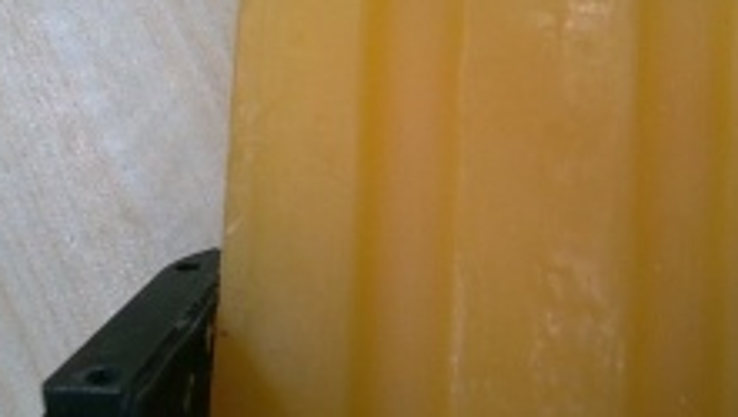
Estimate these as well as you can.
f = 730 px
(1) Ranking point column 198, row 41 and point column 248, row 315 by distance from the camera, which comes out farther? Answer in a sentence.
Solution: From the camera's viewpoint, the farther of point column 198, row 41 and point column 248, row 315 is point column 198, row 41.
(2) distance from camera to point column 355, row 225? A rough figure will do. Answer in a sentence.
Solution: The scene depth at point column 355, row 225 is 76 millimeters.
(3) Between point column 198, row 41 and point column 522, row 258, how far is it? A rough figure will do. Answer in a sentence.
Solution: The actual distance between point column 522, row 258 and point column 198, row 41 is close to 69 millimeters.
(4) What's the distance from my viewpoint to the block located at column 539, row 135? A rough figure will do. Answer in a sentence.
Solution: The depth of the block located at column 539, row 135 is 74 millimeters.
